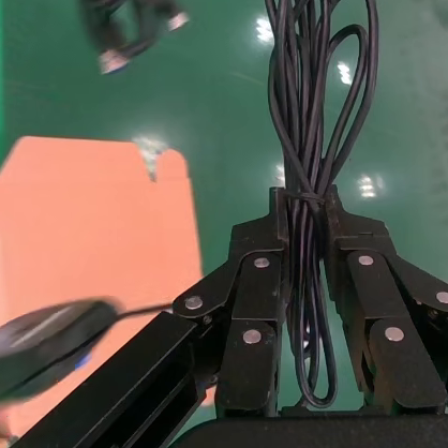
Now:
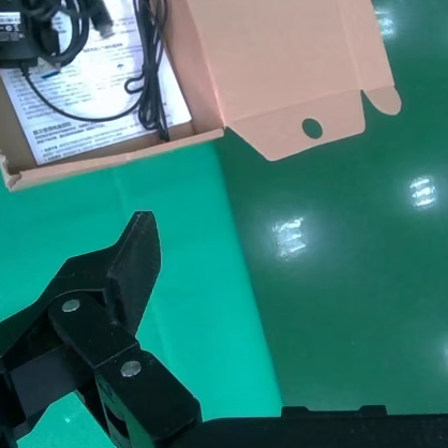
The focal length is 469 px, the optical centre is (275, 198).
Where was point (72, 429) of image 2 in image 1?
out of view
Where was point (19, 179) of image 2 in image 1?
out of view
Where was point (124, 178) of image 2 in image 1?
out of view
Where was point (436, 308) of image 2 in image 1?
out of view
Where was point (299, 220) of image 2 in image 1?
out of view
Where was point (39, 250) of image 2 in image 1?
out of view
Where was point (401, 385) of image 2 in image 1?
out of view
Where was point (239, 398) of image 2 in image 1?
out of view
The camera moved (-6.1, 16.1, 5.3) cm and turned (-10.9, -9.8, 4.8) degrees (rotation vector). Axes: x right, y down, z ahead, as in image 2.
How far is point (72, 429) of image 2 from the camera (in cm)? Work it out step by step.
In image 1: out of view, so can't triangulate
Depth by eye: about 37.3 cm
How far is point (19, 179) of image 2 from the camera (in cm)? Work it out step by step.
In image 1: out of view, so can't triangulate
Depth by eye: about 33.7 cm
